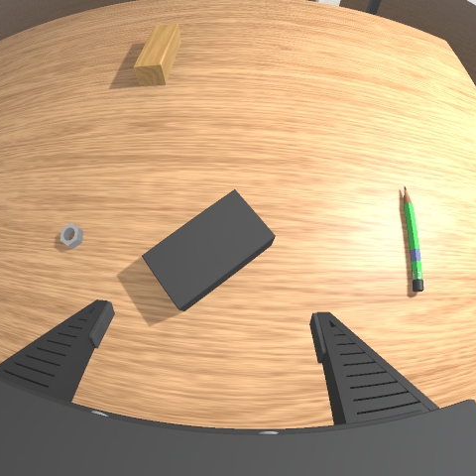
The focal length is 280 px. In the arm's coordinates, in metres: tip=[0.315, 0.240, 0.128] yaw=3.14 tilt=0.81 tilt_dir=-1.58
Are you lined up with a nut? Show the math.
Nut: pixel (67, 233)
Where the gripper would land if lowered straight down: (223, 321)
Offset right in the image ~ -0.149 m
Offset up in the image ~ 0.065 m
Image right, in the arm's axes = (cos(yaw), sin(yaw)) = (cos(3.14), sin(3.14)) = (-1.000, 0.002)
Image up, in the arm's axes = (-sin(yaw), cos(yaw)) = (-0.002, -1.000)
Move = offset right * image right + offset up * image up = -0.149 * (-1.000, 0.002) + 0.065 * (-0.002, -1.000) = (0.149, -0.065) m
New position = tip + move = (0.315, 0.240) + (0.149, -0.065) = (0.464, 0.175) m
Distance to move = sqrt(0.149**2 + (-0.065)**2) = 0.163 m
Lined up (within 0.02 m)? 0.163 >= 0.02, so no
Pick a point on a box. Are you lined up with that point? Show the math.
Box: pixel (208, 250)
Where the gripper would land if lowered straight down: (223, 321)
Offset right in the image ~ -0.012 m
Offset up in the image ~ 0.050 m
Image right, in the arm's axes = (cos(yaw), sin(yaw)) = (cos(3.14), sin(3.14)) = (-1.000, 0.002)
Image up, in the arm's axes = (-sin(yaw), cos(yaw)) = (-0.002, -1.000)
Move = offset right * image right + offset up * image up = -0.012 * (-1.000, 0.002) + 0.050 * (-0.002, -1.000) = (0.012, -0.050) m
New position = tip + move = (0.315, 0.240) + (0.012, -0.050) = (0.327, 0.190) m
Distance to move = sqrt(0.012**2 + (-0.050)**2) = 0.051 m
Lined up (within 0.02 m)? 0.051 >= 0.02, so no
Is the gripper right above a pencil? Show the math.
Pencil: pixel (413, 243)
Where the gripper would land if lowered straight down: (223, 321)
Offset right in the image ~ 0.170 m
Offset up in the image ~ 0.067 m
Image right, in the arm's axes = (cos(yaw), sin(yaw)) = (cos(3.14), sin(3.14)) = (-1.000, 0.002)
Image up, in the arm's axes = (-sin(yaw), cos(yaw)) = (-0.002, -1.000)
Move = offset right * image right + offset up * image up = 0.170 * (-1.000, 0.002) + 0.067 * (-0.002, -1.000) = (-0.170, -0.067) m
New position = tip + move = (0.315, 0.240) + (-0.170, -0.067) = (0.145, 0.173) m
Distance to move = sqrt((-0.170)**2 + (-0.067)**2) = 0.183 m
Lined up (within 0.02 m)? 0.183 >= 0.02, so no
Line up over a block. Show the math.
Block: pixel (158, 56)
Where the gripper would land if lowered straight down: (223, 321)
Offset right in the image ~ -0.089 m
Offset up in the image ~ 0.271 m
Image right, in the arm's axes = (cos(yaw), sin(yaw)) = (cos(3.14), sin(3.14)) = (-1.000, 0.002)
Image up, in the arm's axes = (-sin(yaw), cos(yaw)) = (-0.002, -1.000)
Move = offset right * image right + offset up * image up = -0.089 * (-1.000, 0.002) + 0.271 * (-0.002, -1.000) = (0.088, -0.271) m
New position = tip + move = (0.315, 0.240) + (0.088, -0.271) = (0.403, -0.031) m
Distance to move = sqrt(0.088**2 + (-0.271)**2) = 0.285 m
Lined up before moving (within 0.02 m)? 0.285 >= 0.02, so no
